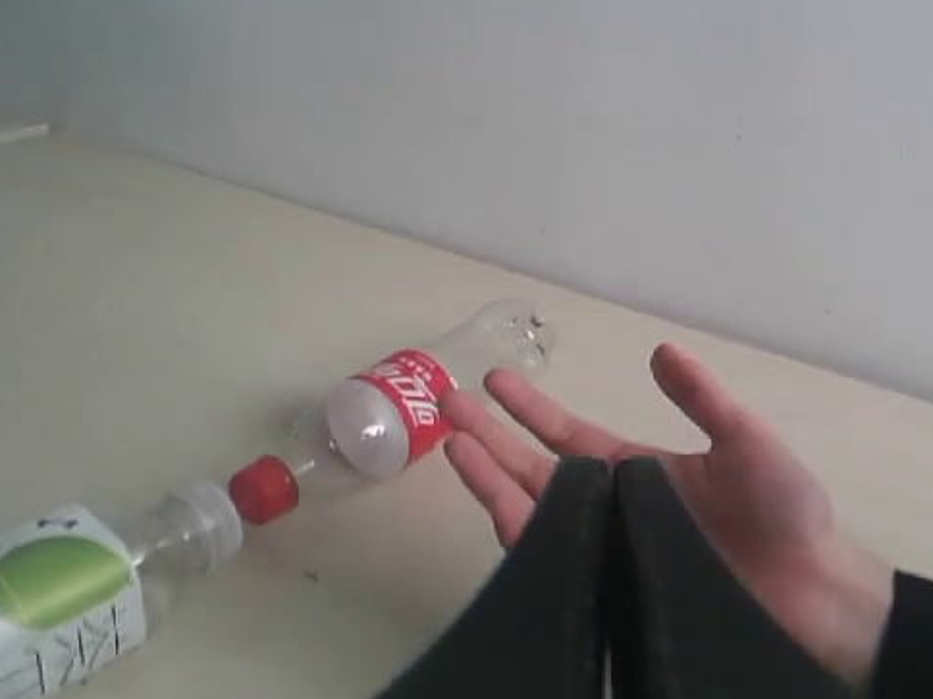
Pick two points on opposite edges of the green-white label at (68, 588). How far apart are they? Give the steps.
Actual size ≈ 7.1 cm
Edge pixels: (68, 507), (68, 684)
Apparent size = 684 − 507 = 177 px
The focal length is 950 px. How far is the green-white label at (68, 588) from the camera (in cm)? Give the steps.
Distance = focal length × actual size ÷ apparent size = 950 × 7.1 ÷ 177 = 38.1 cm
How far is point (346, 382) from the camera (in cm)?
53.7
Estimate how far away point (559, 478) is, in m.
0.108
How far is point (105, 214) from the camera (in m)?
0.840
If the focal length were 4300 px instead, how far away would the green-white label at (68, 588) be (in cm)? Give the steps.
Distance = focal length × actual size ÷ apparent size = 4300 × 7.1 ÷ 177 = 172.5 cm
